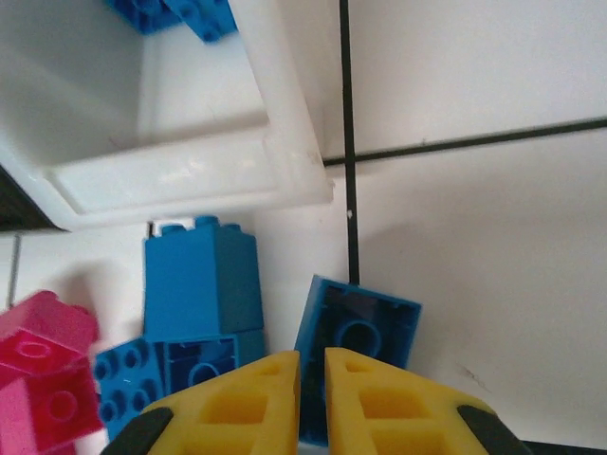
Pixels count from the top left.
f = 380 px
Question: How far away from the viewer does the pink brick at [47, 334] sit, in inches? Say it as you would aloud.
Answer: six inches

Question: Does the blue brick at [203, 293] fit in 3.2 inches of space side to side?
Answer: yes

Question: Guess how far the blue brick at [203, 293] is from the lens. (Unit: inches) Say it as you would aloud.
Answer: five inches

